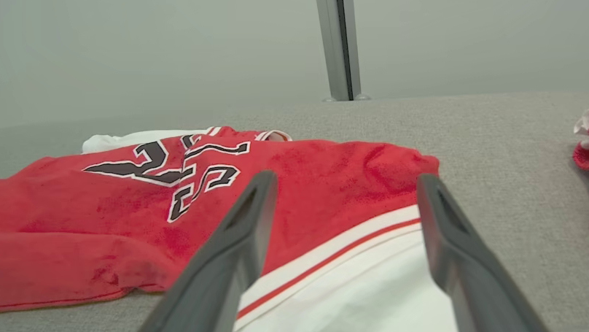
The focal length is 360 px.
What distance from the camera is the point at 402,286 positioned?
0.182m

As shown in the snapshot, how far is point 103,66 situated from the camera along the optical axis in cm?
83.2

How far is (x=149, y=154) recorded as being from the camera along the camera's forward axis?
332 mm

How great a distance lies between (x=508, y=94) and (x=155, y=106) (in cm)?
73.1

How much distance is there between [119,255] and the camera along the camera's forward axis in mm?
228

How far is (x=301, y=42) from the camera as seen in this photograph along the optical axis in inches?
27.82

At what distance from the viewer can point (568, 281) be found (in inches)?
6.84

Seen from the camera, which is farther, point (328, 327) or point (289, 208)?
point (289, 208)

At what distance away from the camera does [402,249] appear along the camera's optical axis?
201mm

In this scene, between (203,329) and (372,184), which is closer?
(203,329)

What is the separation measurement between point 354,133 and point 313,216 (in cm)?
14.8

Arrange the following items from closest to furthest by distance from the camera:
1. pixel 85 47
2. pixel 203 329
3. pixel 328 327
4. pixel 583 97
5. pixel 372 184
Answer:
pixel 203 329, pixel 328 327, pixel 372 184, pixel 583 97, pixel 85 47

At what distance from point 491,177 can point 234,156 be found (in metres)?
0.194

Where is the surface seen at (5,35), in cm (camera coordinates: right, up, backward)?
(-61.9, 28.2, -84.5)

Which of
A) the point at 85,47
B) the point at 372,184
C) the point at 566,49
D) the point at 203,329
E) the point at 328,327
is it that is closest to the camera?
the point at 203,329

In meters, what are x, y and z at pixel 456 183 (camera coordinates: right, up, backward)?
(0.121, -0.013, -0.255)

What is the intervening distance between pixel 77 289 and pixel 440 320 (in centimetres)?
21.0

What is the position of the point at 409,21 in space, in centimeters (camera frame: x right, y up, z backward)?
(21.1, 26.9, -63.8)

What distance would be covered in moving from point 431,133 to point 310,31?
0.441m

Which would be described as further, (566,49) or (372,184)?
(566,49)

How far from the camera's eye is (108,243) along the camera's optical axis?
0.235 m

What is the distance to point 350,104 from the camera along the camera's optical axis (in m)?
0.430

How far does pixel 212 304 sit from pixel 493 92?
2.406 feet
